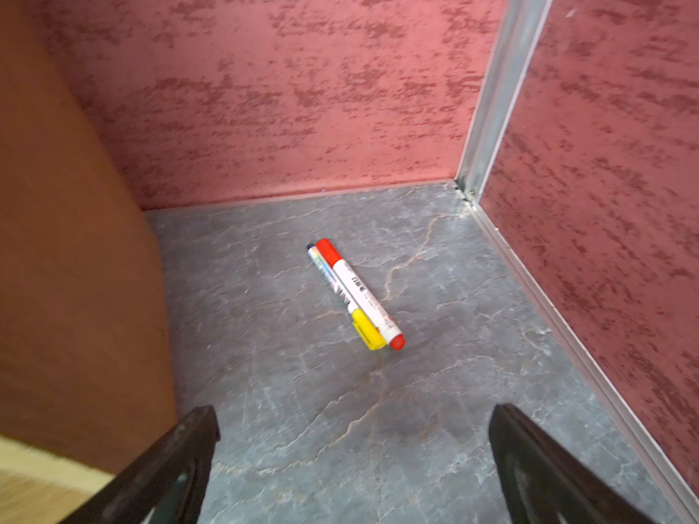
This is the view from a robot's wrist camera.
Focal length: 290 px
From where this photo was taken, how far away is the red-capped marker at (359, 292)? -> 29.0 centimeters
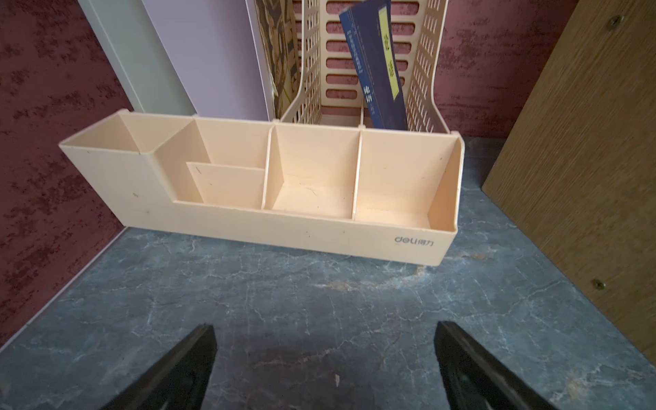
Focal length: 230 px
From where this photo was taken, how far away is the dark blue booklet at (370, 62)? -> 22.6 centimeters
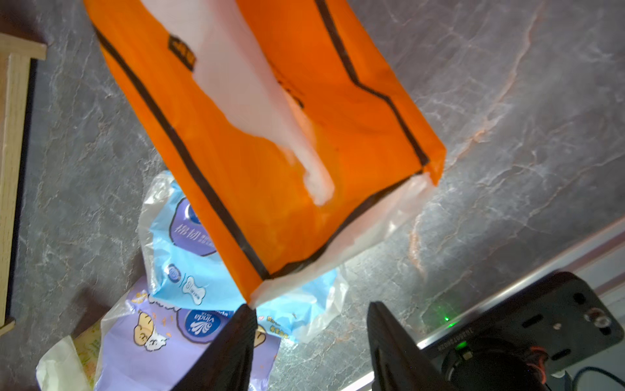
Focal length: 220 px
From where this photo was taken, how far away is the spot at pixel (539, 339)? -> 19.4 centimeters
